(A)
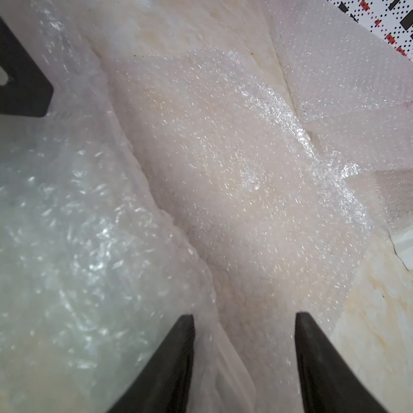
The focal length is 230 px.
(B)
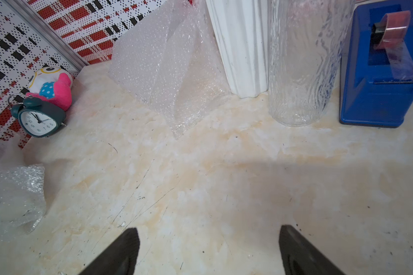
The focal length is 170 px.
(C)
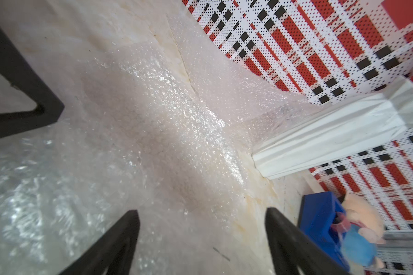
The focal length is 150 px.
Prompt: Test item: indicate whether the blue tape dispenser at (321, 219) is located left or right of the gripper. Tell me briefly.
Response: Right!

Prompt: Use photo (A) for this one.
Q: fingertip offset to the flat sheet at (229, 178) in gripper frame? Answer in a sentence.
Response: The move is 1cm to the left, 1cm up and 15cm forward.

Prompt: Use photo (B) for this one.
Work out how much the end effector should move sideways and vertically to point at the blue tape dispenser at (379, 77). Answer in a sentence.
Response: The move is 19cm to the right and 7cm up.

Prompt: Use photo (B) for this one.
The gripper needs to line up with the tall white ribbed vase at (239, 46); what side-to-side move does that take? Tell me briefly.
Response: Best guess: 4cm to the right.

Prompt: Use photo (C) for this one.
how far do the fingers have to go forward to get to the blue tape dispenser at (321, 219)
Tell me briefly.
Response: 15cm from the fingertips.

